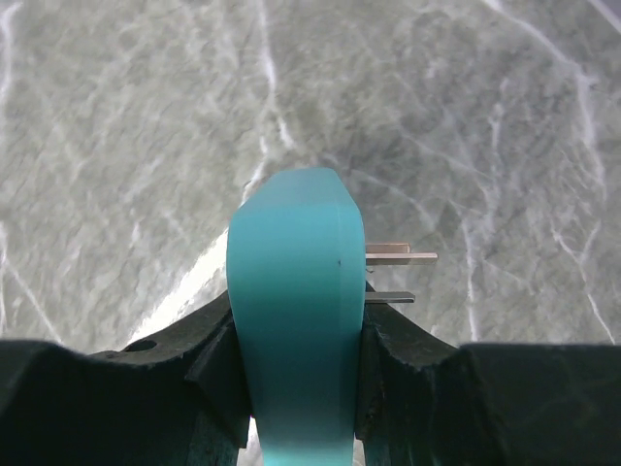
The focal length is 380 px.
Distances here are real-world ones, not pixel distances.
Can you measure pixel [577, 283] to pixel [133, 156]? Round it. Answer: I get 0.30 m.
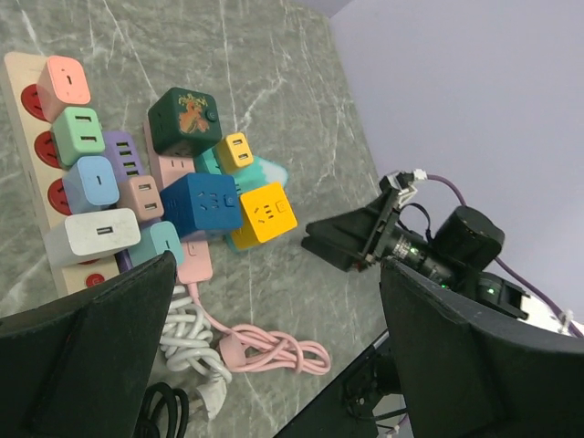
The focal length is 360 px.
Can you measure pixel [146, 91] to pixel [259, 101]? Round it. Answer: I get 0.20 m.
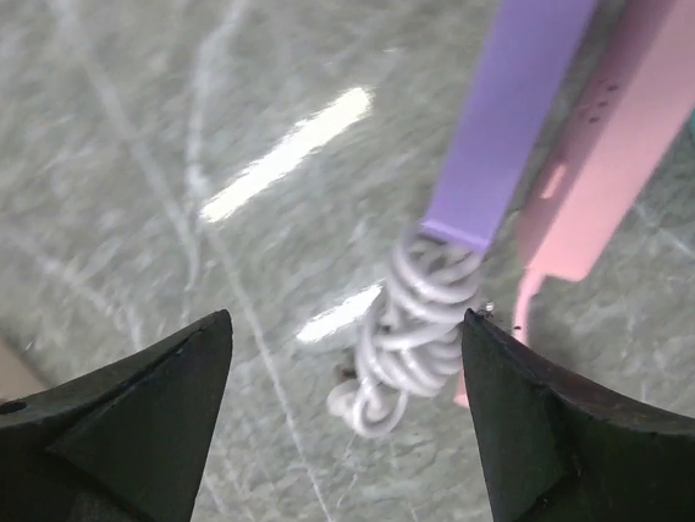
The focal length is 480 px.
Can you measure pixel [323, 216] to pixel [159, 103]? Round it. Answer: I get 0.11 m.
